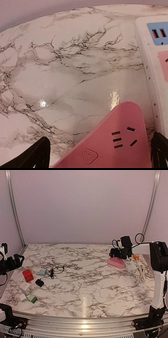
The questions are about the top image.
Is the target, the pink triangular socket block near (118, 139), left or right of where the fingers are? Confirmed: right.
